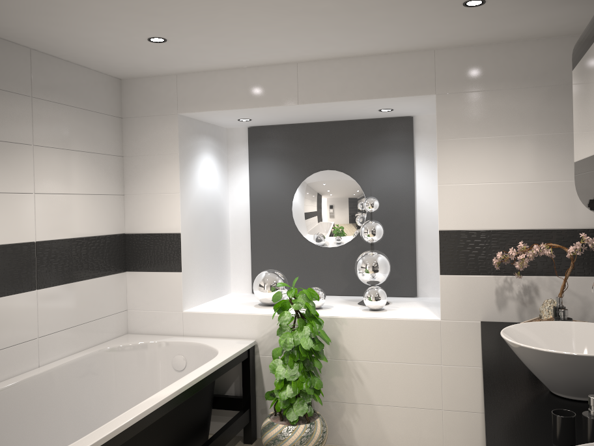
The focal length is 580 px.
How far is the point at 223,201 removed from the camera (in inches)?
189

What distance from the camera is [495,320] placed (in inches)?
138

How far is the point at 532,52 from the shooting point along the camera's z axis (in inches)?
133

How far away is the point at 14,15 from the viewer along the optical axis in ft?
9.17

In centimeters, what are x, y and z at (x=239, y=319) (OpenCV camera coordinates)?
(-40, 66, 399)

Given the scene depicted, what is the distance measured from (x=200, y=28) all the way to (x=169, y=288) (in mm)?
1901

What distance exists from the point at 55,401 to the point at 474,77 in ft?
10.3

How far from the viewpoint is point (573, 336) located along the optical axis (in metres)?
2.39

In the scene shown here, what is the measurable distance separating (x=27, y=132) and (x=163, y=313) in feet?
5.10

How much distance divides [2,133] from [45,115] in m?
0.36

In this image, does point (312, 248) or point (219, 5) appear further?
point (312, 248)

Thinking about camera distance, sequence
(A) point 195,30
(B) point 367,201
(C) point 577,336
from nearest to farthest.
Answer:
(C) point 577,336, (A) point 195,30, (B) point 367,201

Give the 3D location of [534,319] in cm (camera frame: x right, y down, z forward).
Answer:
(133, 54, 323)

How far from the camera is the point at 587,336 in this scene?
7.77 ft

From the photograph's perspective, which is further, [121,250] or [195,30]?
[121,250]

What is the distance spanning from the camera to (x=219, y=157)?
4728mm

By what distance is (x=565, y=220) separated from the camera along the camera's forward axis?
11.0ft

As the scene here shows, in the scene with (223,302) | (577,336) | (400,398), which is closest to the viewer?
(577,336)

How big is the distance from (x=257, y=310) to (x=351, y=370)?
0.78 meters

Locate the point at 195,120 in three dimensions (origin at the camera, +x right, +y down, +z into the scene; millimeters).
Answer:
(-765, -770, 4327)

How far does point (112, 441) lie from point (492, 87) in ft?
9.16

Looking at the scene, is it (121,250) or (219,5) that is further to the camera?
(121,250)

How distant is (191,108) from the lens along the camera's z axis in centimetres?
404
